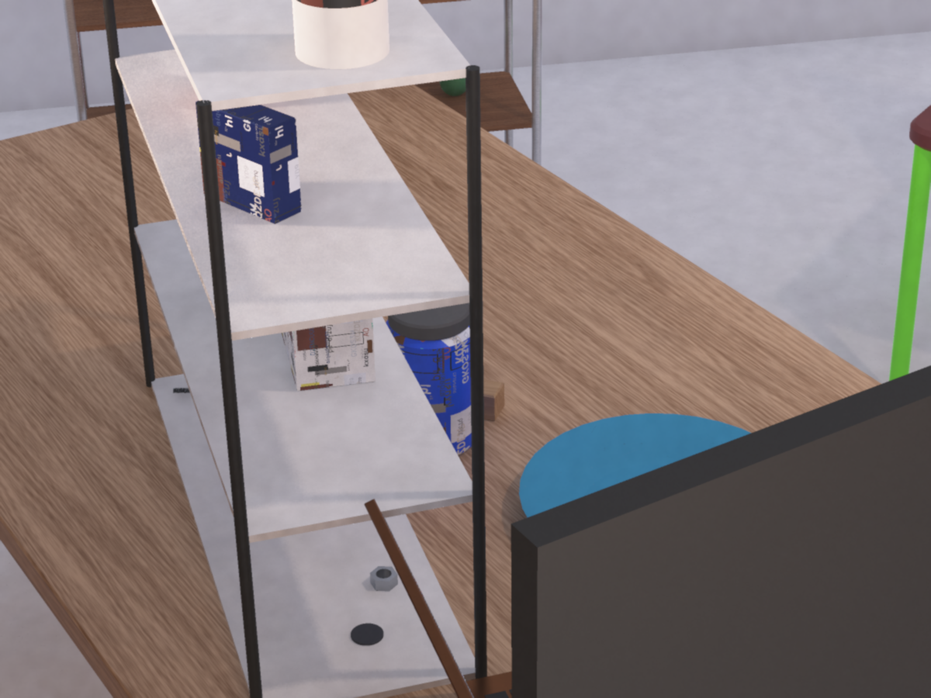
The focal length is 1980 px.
Prompt: How far are the coin at 367,634 and the nut at 383,578 from each other? Reply in plain English.
Response: The direct distance between the coin at 367,634 and the nut at 383,578 works out to 0.06 metres.

Prompt: Find the depth of the box at 257,161. Reply in plain English.
Response: From the lens, the box at 257,161 is about 1.40 metres away.

Prompt: So which is further, the point at 302,263 or the point at 840,315? Reply in plain English.
Response: Between the point at 302,263 and the point at 840,315, the object deeper in the scene is the point at 840,315.

